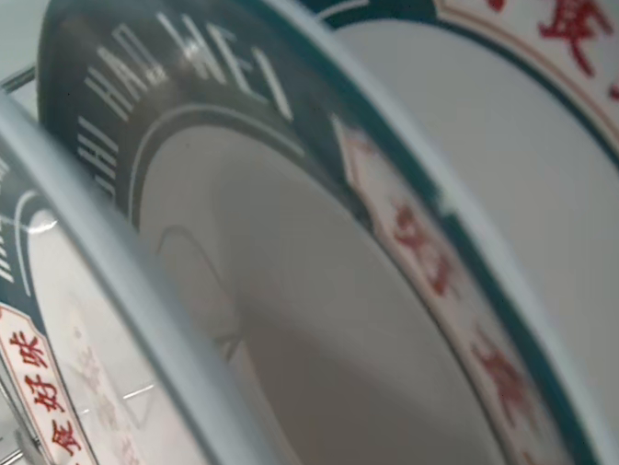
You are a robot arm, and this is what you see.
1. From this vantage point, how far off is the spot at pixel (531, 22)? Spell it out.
nine centimetres
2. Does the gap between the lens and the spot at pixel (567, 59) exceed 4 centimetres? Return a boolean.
true
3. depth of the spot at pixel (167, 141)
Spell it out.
eleven centimetres
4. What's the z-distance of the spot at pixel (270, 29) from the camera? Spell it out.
seven centimetres
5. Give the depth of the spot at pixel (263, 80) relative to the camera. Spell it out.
eight centimetres
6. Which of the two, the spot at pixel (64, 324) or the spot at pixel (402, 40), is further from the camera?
the spot at pixel (64, 324)
